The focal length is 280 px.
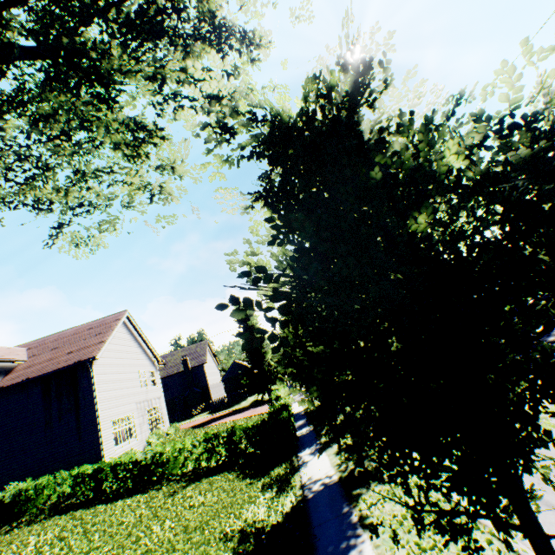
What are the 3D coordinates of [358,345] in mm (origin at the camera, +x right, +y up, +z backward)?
(776, -652, -2656)

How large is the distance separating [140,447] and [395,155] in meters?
25.2

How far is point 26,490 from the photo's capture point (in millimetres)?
13273

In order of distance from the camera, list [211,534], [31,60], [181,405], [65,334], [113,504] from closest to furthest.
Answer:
1. [31,60]
2. [211,534]
3. [113,504]
4. [65,334]
5. [181,405]

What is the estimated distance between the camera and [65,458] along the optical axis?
664 inches

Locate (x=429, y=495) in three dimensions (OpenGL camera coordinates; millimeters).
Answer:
(3396, -4866, -6191)

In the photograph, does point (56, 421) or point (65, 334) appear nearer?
point (56, 421)

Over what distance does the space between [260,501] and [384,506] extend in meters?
4.20

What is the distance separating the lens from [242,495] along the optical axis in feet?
31.4

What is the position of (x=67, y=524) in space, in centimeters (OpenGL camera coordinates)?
(-817, -959, -1078)

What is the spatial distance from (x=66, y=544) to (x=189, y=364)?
122 ft

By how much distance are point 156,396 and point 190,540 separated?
20746mm

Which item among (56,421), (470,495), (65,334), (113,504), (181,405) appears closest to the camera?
(470,495)

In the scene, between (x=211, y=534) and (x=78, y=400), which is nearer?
(x=211, y=534)

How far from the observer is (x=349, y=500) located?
7.21 m

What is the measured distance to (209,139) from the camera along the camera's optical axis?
315 cm

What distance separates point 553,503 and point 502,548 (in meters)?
1.58

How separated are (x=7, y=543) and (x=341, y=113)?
17365mm

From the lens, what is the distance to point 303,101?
3.09 meters

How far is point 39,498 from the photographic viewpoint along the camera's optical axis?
13625mm

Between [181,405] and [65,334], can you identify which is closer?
[65,334]

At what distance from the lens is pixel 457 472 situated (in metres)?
2.34

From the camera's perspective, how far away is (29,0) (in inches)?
173
